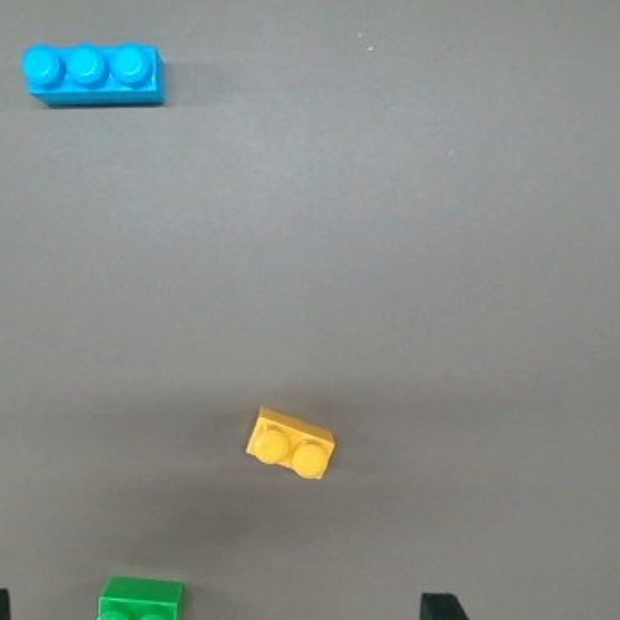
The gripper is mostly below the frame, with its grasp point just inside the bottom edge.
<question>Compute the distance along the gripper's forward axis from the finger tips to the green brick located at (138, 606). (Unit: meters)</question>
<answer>0.368</answer>
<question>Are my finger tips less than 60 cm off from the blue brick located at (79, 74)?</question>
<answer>Yep.</answer>
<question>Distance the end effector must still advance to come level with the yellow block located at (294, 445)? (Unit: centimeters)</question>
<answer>35.9</answer>
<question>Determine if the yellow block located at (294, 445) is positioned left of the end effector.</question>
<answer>Nope.</answer>
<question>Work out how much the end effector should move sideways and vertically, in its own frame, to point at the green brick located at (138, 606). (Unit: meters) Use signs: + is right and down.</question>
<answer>[-0.087, 0.176]</answer>
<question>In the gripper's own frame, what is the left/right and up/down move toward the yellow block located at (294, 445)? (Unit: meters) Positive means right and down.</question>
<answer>[0.035, 0.044]</answer>
